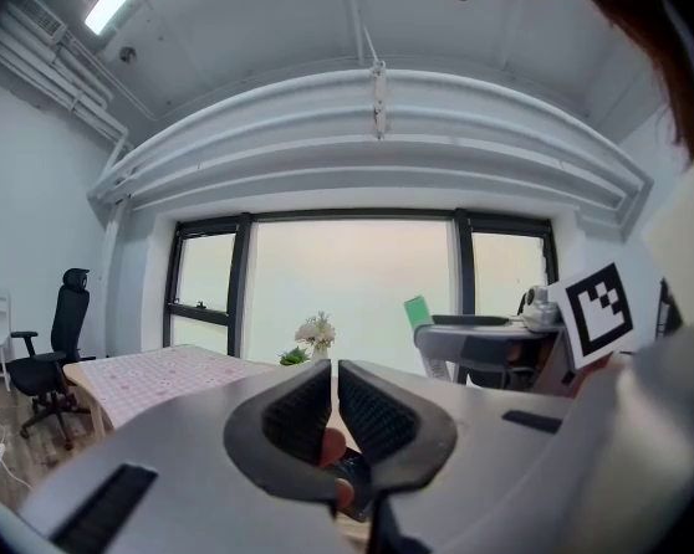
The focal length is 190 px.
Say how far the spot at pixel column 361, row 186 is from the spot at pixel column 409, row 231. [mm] 511
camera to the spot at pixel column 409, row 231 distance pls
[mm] 1328
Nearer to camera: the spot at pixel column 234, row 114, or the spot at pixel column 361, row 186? spot at pixel column 234, row 114
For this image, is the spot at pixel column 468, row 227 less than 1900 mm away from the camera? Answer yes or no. yes
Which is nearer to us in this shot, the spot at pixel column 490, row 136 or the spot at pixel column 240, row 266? spot at pixel column 490, row 136
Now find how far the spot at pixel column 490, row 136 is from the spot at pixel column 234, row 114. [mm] 1354
